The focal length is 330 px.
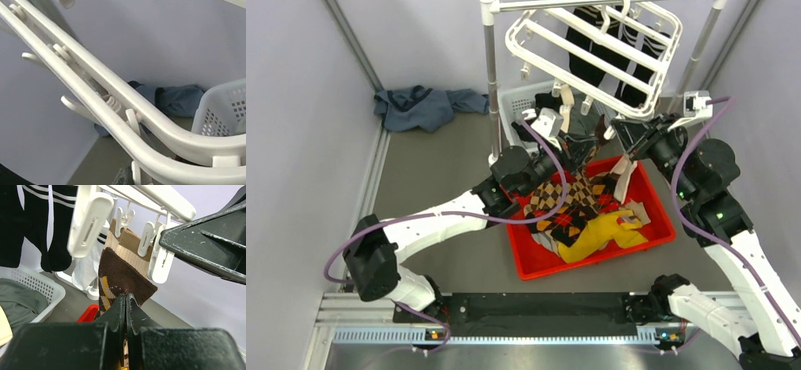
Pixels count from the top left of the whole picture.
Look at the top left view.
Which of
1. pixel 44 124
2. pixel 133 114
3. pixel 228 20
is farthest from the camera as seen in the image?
pixel 44 124

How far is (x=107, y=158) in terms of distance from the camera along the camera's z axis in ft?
2.912

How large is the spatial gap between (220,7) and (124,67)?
14.83 inches

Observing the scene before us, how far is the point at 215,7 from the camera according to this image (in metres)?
0.677

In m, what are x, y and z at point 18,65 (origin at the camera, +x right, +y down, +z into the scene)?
(-0.270, -0.067, 0.916)

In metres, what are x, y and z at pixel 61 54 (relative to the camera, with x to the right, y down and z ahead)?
(-0.033, -0.020, 0.190)

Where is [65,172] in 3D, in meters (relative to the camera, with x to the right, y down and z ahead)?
(-0.162, 0.228, 0.945)

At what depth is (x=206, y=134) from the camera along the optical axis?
2.059 ft

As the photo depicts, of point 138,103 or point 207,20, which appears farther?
point 207,20

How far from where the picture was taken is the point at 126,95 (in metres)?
0.140

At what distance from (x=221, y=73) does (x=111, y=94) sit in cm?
68.9

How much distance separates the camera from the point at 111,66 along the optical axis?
101.0cm

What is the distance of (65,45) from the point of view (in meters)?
0.193

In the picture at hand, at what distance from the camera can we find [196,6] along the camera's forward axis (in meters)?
0.702

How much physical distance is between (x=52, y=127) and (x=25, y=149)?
104 millimetres

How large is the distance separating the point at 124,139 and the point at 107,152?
805 mm

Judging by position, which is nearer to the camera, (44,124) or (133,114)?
(133,114)

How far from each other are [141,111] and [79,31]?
868 mm

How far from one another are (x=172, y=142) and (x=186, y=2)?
2.110ft

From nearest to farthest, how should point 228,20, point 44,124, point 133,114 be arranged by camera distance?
point 133,114, point 228,20, point 44,124

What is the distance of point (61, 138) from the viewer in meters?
0.994

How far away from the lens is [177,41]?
0.799 meters
